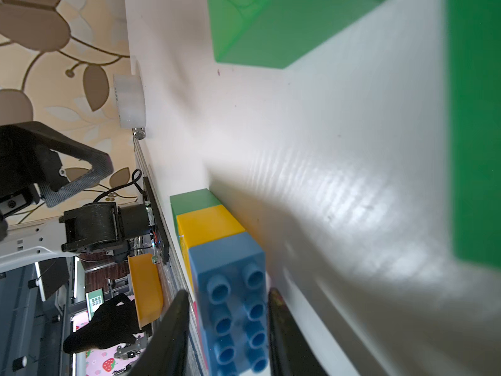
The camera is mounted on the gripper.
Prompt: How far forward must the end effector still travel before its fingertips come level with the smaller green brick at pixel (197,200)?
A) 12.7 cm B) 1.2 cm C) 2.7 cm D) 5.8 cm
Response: D

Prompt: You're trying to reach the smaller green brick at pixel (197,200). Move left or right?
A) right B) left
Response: B

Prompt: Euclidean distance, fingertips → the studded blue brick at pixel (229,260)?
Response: 2.7 cm

